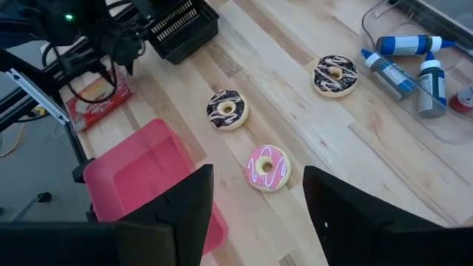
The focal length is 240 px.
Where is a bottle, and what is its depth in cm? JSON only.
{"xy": [393, 45], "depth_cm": 42.7}
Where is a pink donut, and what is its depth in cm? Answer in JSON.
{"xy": [268, 179], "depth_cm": 41.2}
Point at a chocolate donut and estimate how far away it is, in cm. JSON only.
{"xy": [227, 106], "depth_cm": 47.9}
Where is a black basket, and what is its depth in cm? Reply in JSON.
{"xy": [185, 29], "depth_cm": 59.2}
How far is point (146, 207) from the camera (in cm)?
6.7
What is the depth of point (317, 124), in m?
0.45
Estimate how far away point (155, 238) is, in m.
0.05
